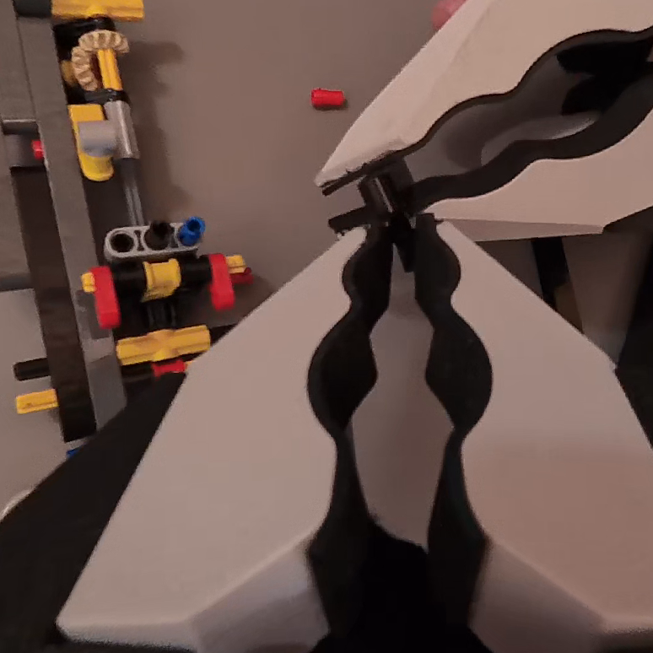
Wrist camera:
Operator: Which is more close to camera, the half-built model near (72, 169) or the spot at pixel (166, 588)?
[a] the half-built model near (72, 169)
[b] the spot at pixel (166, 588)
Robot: b
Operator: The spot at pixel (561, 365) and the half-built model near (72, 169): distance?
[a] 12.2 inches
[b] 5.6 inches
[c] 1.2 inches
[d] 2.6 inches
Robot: b
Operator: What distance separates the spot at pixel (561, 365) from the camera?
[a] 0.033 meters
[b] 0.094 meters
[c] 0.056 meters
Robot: b
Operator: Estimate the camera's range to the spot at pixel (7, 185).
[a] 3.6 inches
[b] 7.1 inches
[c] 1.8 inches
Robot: b
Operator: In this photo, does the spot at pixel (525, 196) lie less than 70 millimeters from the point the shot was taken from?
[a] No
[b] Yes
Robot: a
